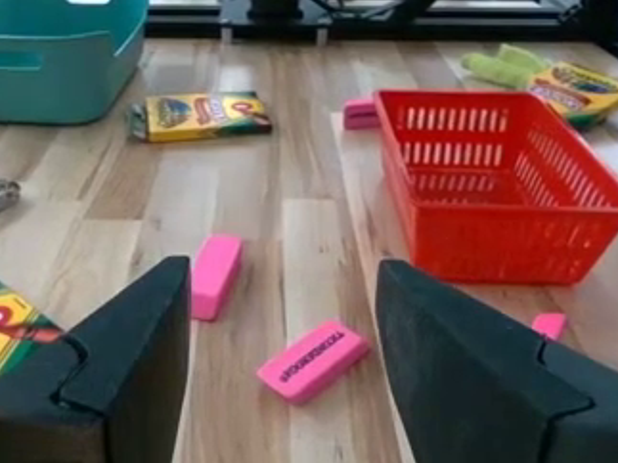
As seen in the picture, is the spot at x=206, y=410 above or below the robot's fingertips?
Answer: Below
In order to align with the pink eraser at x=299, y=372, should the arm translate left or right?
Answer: right
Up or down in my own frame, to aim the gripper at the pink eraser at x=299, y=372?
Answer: down
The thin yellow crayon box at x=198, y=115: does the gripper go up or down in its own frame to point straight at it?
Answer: down
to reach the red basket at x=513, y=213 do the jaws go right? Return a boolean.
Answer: True
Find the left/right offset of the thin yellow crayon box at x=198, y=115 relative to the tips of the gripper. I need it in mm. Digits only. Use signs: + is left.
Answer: +40
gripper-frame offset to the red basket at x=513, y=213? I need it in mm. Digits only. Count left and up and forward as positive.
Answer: -139, -68, +206
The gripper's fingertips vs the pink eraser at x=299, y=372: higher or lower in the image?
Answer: Higher
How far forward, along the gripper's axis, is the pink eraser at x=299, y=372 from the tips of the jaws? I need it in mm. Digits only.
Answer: 150
